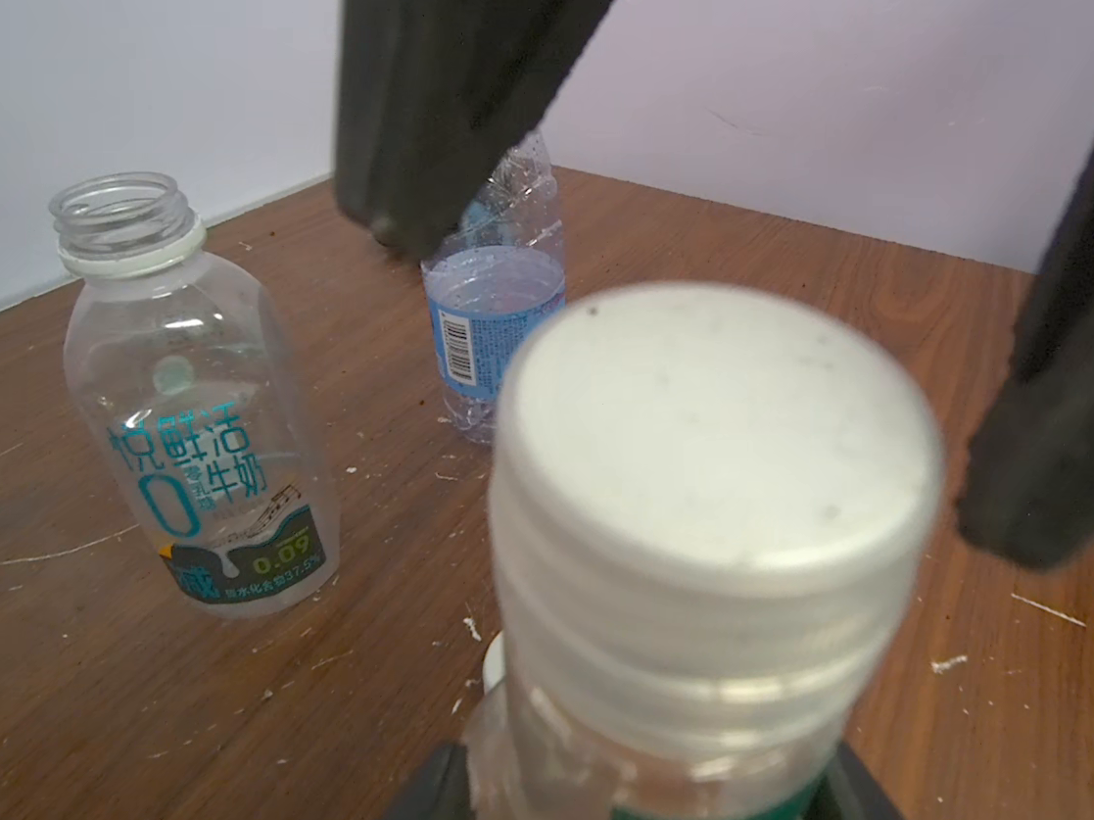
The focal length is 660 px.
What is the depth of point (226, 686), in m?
0.254
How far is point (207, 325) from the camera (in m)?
0.220
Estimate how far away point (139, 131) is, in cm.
52.3
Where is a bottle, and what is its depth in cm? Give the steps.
Position in the image: (181, 375)
Edge pixels: (95, 178), (284, 606)
Size in the image = sqrt((284 - 95)**2 + (606 - 178)**2) = 468 px
True size ~ 16.3 cm
Distance = focal length * true size / size in the image = 660 * 16.3 / 468 = 23.0 cm
